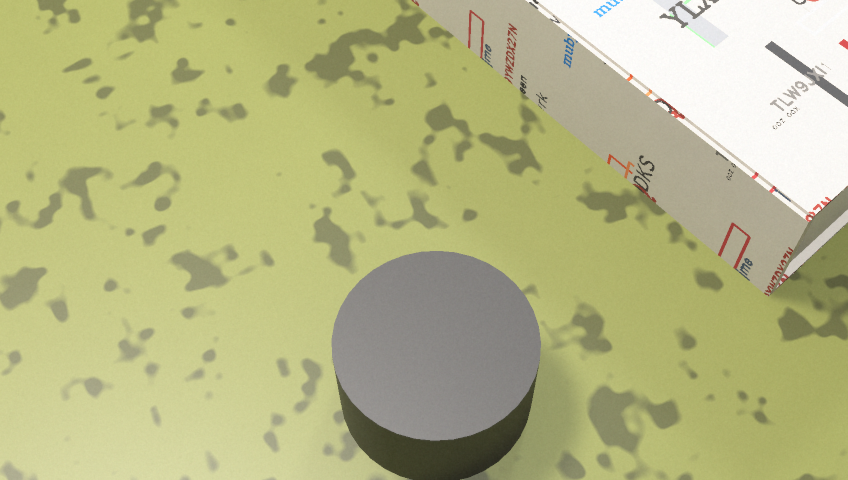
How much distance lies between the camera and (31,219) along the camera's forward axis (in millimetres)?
247

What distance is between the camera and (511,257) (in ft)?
0.791

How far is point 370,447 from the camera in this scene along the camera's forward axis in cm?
21.2

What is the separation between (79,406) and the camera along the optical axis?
0.736ft

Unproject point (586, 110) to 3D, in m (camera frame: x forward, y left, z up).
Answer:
(0.247, -0.036, 0.029)

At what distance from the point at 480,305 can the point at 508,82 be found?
0.248 ft

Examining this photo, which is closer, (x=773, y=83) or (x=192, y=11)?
(x=773, y=83)

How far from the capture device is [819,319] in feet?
0.764

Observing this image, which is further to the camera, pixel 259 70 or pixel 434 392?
pixel 259 70

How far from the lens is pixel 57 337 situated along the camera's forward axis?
23.2 centimetres

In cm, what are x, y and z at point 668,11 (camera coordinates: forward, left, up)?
(23.6, -5.1, 4.8)

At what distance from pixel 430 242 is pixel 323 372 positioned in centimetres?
3.8

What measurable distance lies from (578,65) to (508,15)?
0.070 ft

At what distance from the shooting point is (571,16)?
9.27 inches

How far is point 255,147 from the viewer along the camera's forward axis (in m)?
0.257

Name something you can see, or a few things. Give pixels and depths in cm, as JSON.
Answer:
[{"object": "cap", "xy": [436, 364], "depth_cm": 20.3}]
